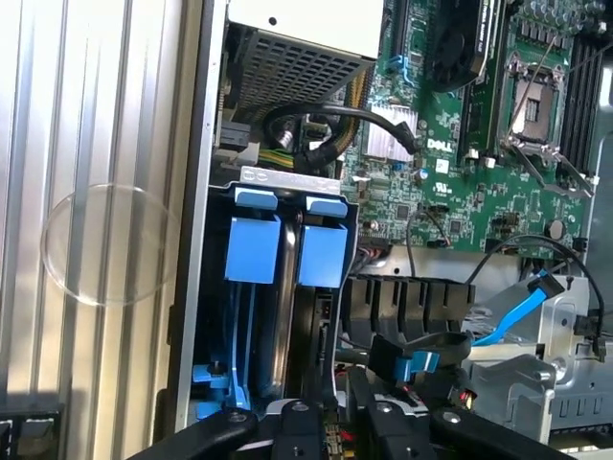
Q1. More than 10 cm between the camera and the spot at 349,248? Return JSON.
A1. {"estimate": true}

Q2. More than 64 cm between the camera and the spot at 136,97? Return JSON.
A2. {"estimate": false}

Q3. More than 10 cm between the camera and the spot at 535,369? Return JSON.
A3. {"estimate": true}

